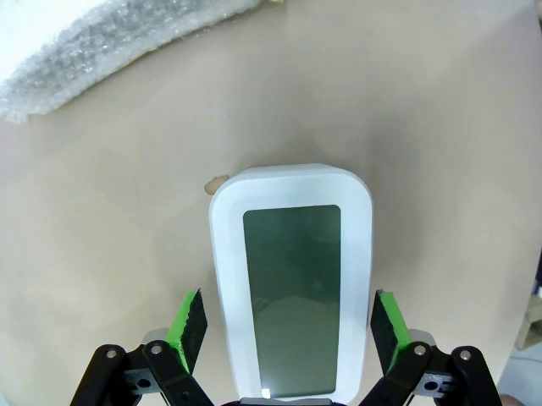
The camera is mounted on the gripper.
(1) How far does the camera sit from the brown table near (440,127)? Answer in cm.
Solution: 16 cm
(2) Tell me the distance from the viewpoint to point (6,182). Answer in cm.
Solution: 17 cm
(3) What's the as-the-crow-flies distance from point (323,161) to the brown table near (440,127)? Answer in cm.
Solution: 8 cm
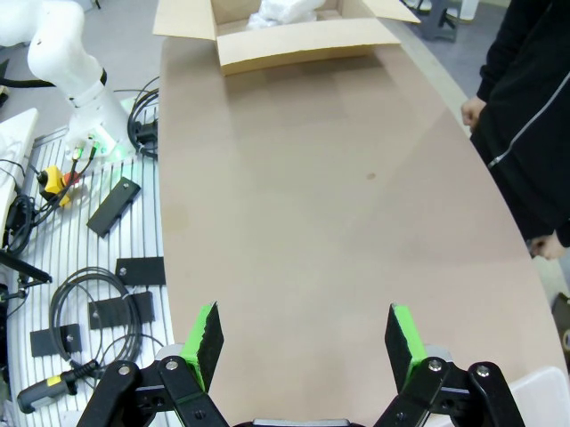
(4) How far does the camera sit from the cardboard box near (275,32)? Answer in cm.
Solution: 55 cm
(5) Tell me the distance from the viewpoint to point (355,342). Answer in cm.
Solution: 41 cm
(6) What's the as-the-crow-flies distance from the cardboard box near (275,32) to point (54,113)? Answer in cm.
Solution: 199 cm
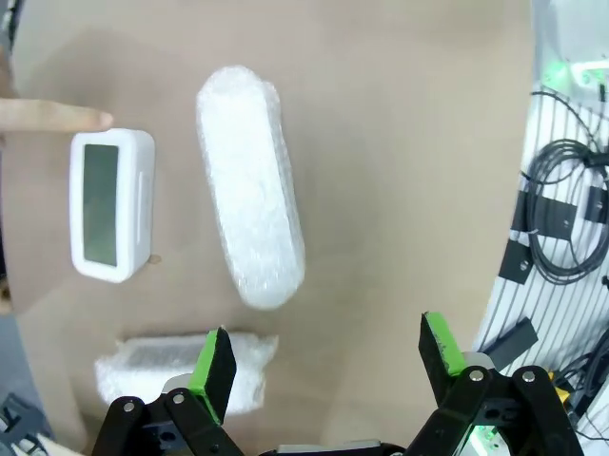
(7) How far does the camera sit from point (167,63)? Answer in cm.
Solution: 28 cm
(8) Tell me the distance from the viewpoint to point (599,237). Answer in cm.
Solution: 46 cm
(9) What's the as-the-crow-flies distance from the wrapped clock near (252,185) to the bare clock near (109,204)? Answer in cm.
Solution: 14 cm
